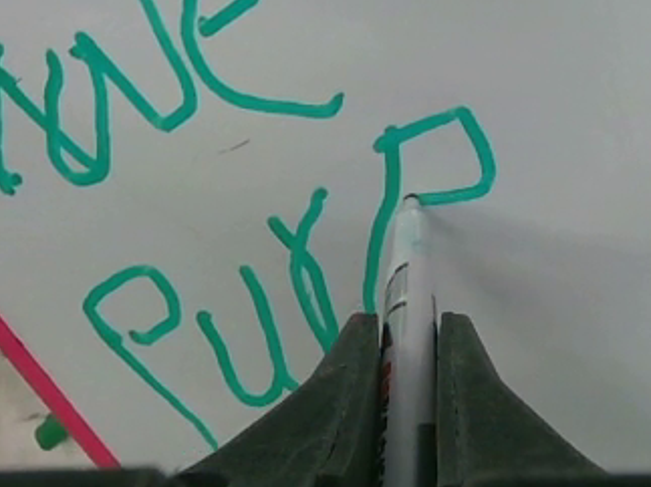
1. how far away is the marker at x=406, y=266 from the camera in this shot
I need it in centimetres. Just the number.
15.7
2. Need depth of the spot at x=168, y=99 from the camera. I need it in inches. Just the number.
7.0
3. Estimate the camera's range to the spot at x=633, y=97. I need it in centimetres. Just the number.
15.9
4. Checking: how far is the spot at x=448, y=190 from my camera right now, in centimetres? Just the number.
17.6
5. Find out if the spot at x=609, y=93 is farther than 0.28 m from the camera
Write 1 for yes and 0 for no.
0
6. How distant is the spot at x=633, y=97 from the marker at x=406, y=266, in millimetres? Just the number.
60
